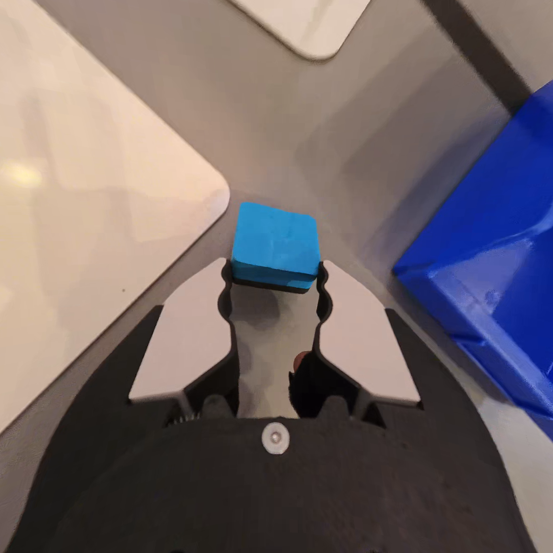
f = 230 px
the point at (486, 268) depth value:
213mm
the point at (1, 278) range from camera:
131mm
the point at (38, 213) range from camera:
138mm
camera depth of the point at (36, 289):
134mm
